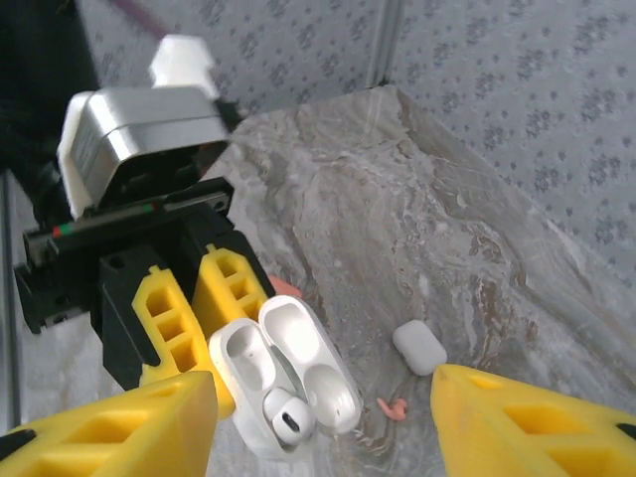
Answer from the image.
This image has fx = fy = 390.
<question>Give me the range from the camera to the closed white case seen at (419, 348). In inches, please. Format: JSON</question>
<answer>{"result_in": 16.6}</answer>
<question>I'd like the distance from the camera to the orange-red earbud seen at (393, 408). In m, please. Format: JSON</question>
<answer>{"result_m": 0.393}</answer>
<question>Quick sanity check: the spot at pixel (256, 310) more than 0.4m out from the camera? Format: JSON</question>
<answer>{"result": false}</answer>
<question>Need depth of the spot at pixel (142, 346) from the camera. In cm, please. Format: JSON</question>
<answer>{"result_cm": 14.5}</answer>
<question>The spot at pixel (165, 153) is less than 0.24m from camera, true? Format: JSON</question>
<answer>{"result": true}</answer>
